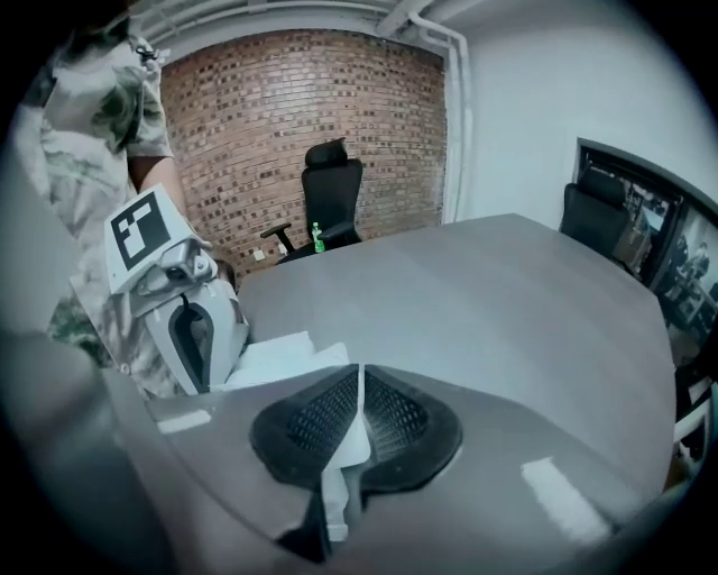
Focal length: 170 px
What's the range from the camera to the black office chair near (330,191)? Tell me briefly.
It's about 98.0 cm away.
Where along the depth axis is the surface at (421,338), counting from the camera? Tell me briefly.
Roughly 20.2 cm.
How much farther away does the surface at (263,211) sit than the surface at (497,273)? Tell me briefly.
It's 93.5 cm farther away.
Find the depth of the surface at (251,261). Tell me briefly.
Roughly 139.1 cm.
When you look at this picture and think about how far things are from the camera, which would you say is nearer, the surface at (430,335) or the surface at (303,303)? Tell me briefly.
It's the surface at (430,335).
